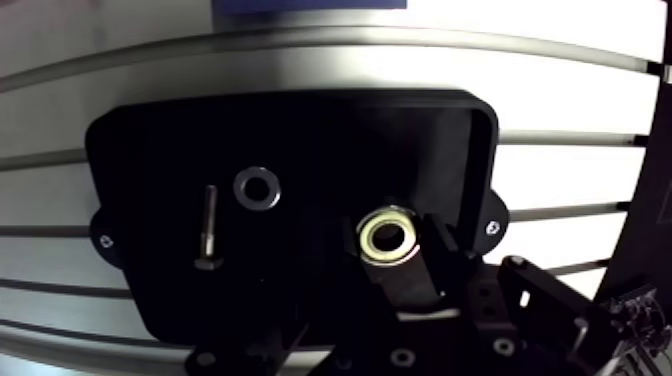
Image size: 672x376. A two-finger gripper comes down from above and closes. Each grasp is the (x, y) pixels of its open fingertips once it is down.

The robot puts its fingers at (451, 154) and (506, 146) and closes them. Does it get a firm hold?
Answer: Yes

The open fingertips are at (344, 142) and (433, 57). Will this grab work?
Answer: No

